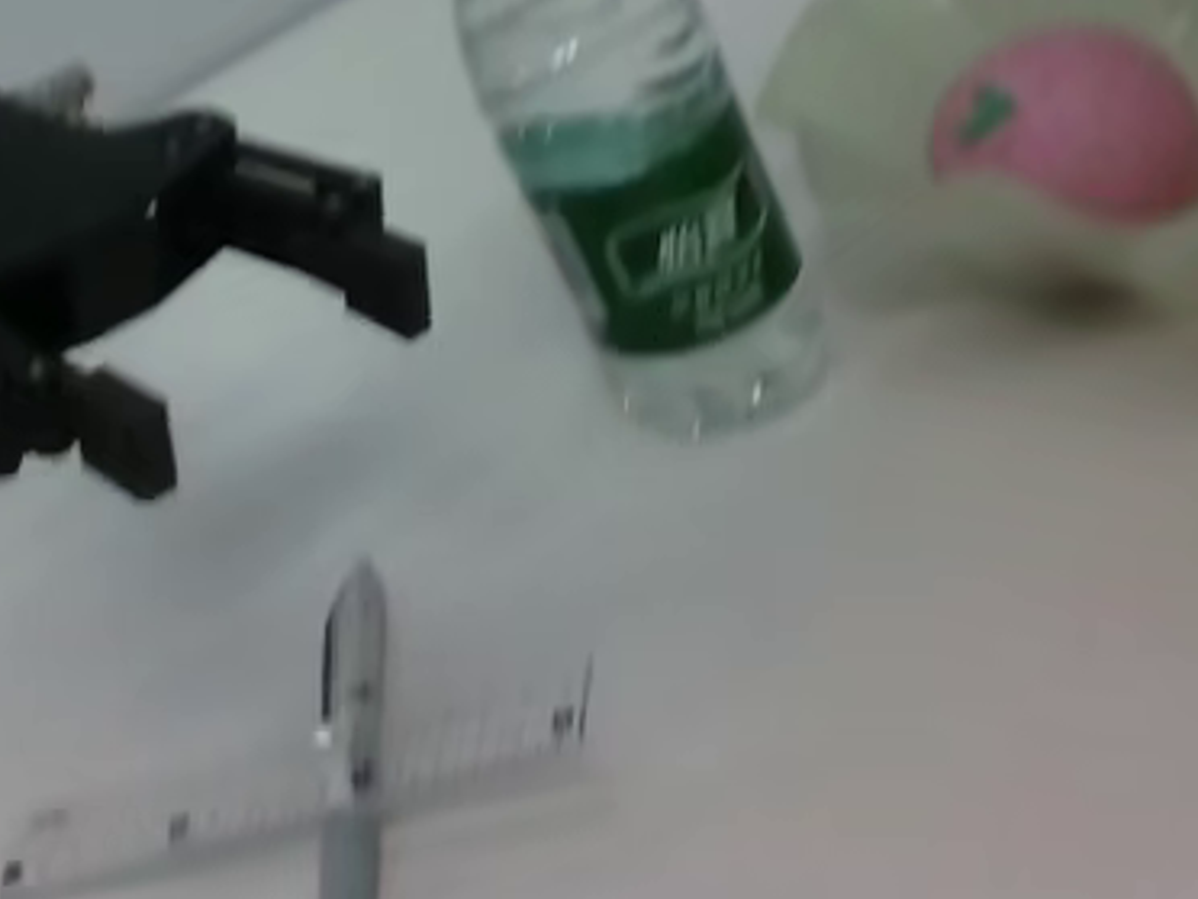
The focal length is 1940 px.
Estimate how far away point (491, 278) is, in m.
0.633
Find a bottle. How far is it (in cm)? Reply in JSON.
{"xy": [584, 33], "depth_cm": 46.1}
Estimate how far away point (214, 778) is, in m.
0.470
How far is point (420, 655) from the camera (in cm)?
47.9
